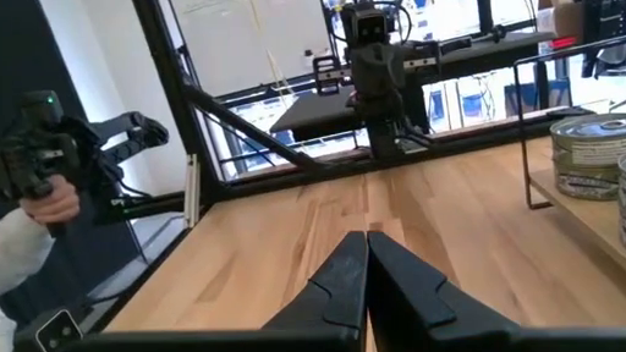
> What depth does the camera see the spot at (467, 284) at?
Depth: 14.8 in.
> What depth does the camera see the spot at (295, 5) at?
Depth: 109.2 in.
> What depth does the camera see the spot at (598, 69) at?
Depth: 115.8 in.
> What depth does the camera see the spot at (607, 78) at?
Depth: 115.4 in.
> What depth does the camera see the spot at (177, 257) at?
Depth: 24.0 in.
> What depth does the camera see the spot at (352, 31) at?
Depth: 22.9 in.
